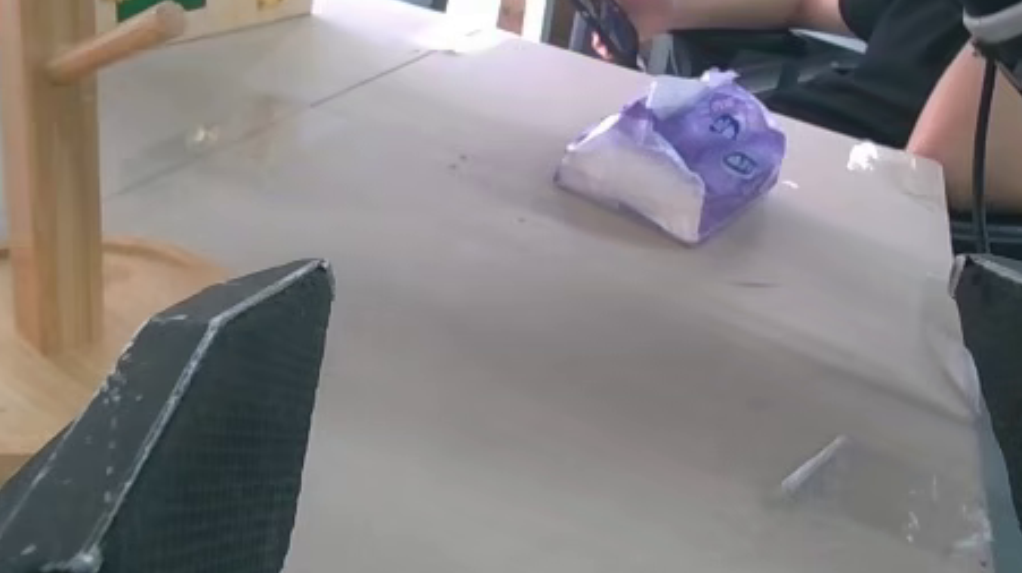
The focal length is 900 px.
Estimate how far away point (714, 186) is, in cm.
46.0
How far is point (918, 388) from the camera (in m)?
0.374
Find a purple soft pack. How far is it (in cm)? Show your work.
Location: (692, 152)
Edges: (630, 105), (721, 226)
Span in pixels = √((721 − 630)² + (226 − 105)²) = 151 px
Actual span ≈ 7.9 cm
Distance = focal length × actual span / span in pixels = 900 × 7.9 / 151 = 47.1 cm
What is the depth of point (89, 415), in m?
0.066
